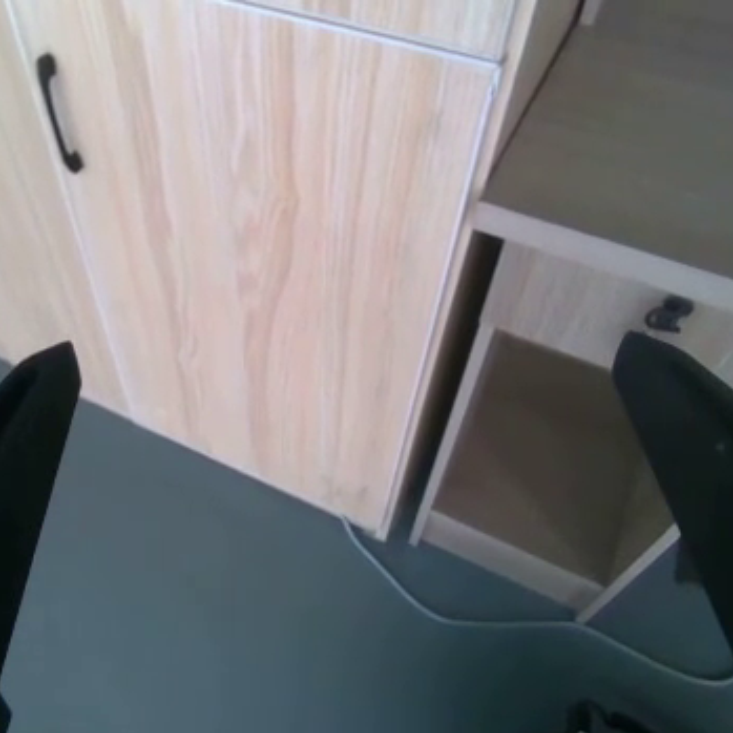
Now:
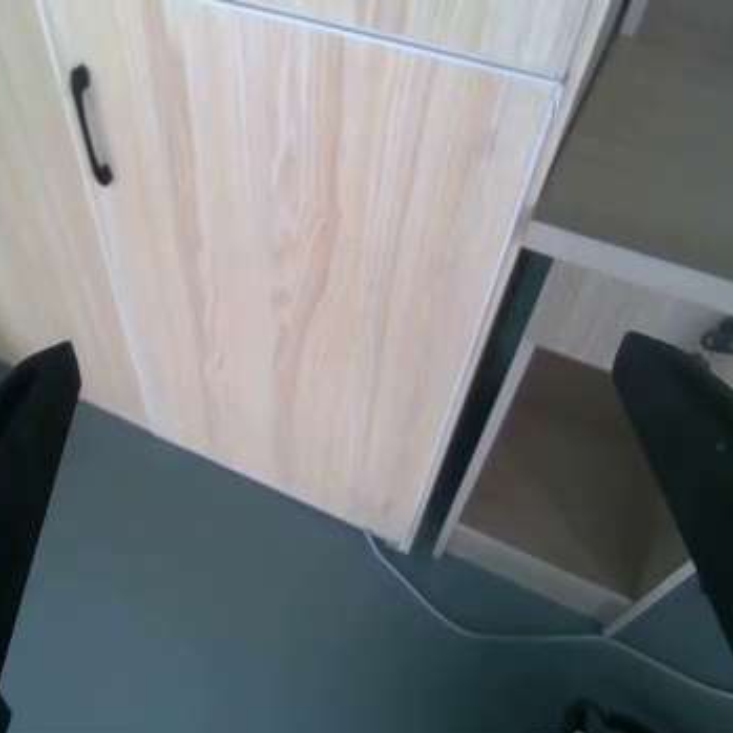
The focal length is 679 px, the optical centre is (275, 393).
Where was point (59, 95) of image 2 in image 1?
[28, 83]
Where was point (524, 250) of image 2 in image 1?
[475, 232]
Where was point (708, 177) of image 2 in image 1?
[656, 160]
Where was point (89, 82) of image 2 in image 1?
[55, 70]
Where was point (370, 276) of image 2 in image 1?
[331, 259]
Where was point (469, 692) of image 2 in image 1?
[442, 677]
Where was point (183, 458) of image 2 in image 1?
[165, 448]
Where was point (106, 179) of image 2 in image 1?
[76, 166]
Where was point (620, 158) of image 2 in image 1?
[571, 142]
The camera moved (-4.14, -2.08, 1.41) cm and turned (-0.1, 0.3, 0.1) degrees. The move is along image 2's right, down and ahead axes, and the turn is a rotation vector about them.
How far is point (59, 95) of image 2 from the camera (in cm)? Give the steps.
Match in image 1: (28, 83)
Lens distortion: small
Corrected for the turn = (28, 83) rotated by (0.1, -0.3, -0.1) degrees = (23, 81)
Shift in x = 23 - 59 = -36 px
Pixels from centre = 23 - 275 = -252 px
Depth = (focal length * move right - pixels from centre * move ahead) / shift = (679 * (-4.14) - (-252) * 1.41) / (-36) = (-2811.06 - (-355.32)) / (-36) = -2455.74 / (-36) = 68.2 cm
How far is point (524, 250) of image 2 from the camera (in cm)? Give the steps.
Match in image 1: (475, 232)
Lens distortion: small
Corrected for the turn = (475, 232) rotated by (0.1, -0.3, -0.1) degrees = (471, 231)
Shift in x = 471 - 524 = -53 px
Pixels from centre = 471 - 275 = 196 px
Depth = (focal length * move right - pixels from centre * move ahead) / shift = (679 * (-4.14) - 196 * 1.41) / (-53) = (-2811.06 - 276.36) / (-53) = -3087.42 / (-53) = 58.3 cm
